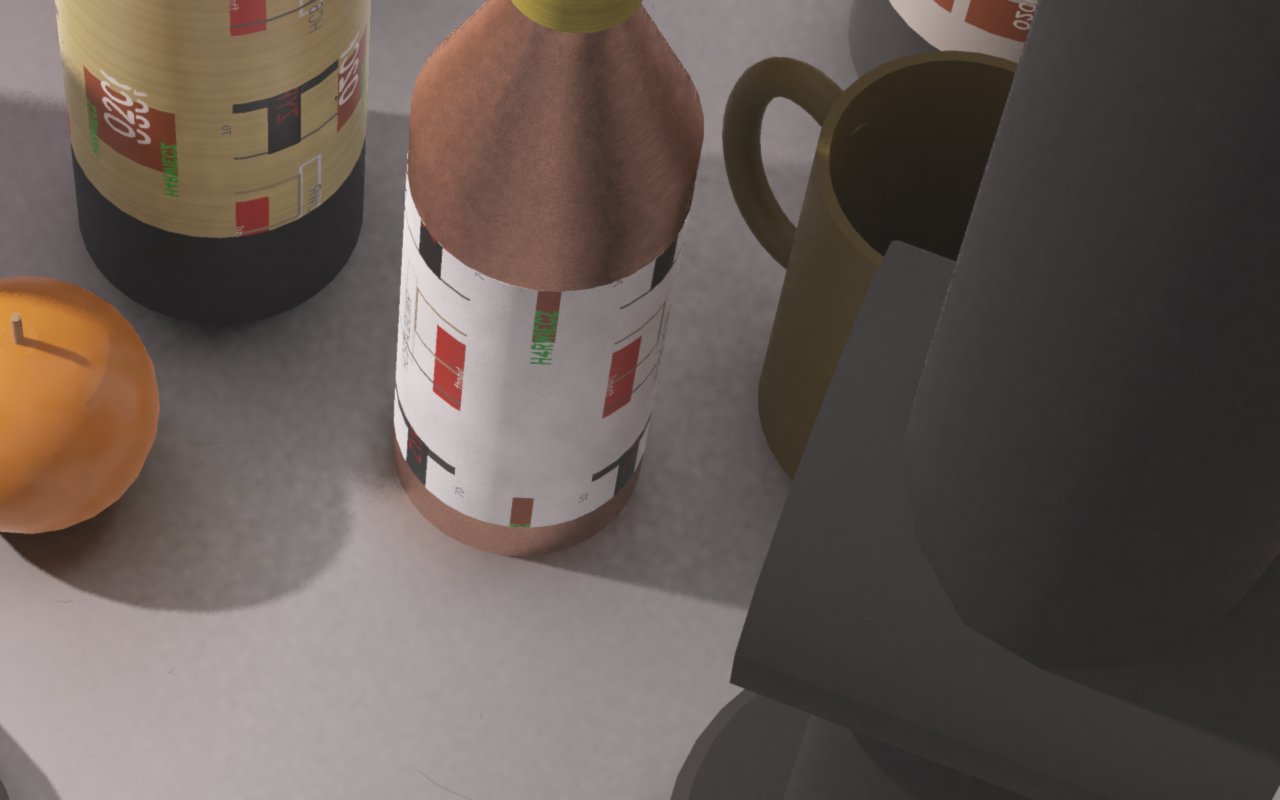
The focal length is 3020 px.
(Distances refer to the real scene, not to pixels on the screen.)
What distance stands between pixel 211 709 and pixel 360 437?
3.35 inches

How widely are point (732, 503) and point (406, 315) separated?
0.374 feet

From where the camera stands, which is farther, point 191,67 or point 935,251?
point 935,251

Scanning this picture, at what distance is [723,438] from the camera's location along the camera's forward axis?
2.582 feet

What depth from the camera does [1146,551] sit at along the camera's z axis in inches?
18.68

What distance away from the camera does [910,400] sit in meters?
0.53

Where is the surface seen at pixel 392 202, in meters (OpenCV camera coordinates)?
(-0.067, -0.053, 0.816)

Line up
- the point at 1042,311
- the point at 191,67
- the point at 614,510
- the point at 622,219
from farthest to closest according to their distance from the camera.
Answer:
1. the point at 614,510
2. the point at 191,67
3. the point at 622,219
4. the point at 1042,311

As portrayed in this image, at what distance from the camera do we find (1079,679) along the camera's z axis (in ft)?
1.73

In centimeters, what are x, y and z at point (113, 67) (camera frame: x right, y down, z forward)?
(-12.3, -7.8, 70.8)

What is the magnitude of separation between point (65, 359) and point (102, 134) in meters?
0.06

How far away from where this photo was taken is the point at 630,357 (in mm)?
699

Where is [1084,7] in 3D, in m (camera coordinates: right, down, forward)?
(0.055, -0.049, 0.374)

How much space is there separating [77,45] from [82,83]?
0.046 feet

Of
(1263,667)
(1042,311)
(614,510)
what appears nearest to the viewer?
(1042,311)

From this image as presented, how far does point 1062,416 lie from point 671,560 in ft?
1.08

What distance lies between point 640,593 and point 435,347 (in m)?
0.10

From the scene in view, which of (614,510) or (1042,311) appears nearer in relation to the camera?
(1042,311)

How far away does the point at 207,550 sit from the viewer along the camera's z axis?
755 mm

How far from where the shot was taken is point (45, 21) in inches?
32.95

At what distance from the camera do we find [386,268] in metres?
0.81

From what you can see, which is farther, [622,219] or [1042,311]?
[622,219]

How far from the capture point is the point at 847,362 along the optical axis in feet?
1.74
